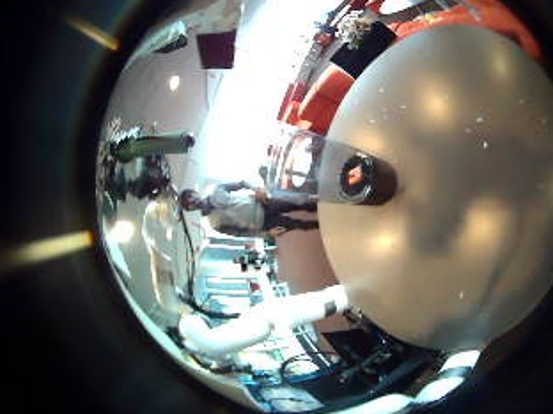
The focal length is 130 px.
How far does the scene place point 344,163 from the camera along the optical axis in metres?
0.178

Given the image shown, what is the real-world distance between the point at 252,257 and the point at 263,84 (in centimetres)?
627.2

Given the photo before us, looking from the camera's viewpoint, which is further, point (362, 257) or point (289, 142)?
point (362, 257)

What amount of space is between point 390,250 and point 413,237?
0.066 meters

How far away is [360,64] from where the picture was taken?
33.7 centimetres

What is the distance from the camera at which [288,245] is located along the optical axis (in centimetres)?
372.2

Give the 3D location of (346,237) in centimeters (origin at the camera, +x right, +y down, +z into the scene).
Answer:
(20.5, 10.4, 37.2)

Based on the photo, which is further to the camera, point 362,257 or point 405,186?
point 362,257

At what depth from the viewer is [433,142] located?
0.105 meters

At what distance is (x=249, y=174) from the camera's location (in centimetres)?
530.2

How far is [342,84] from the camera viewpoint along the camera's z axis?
2.561 ft

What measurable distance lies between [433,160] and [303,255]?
2.785 metres

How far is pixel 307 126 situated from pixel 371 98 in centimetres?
164.1

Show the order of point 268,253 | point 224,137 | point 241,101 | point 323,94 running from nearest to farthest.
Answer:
point 323,94 < point 241,101 < point 224,137 < point 268,253

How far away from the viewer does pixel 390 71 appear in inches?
6.00

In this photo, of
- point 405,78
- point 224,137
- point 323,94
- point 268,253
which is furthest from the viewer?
point 268,253

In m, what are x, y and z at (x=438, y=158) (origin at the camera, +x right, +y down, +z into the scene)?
(0.274, -0.075, 0.101)

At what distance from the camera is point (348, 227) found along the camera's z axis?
1.197 feet

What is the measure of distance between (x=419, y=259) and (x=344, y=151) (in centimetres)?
25.7

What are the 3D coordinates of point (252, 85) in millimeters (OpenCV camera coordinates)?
(-1287, -4021, 3690)

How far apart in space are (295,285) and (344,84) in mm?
3999

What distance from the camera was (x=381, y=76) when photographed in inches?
7.43
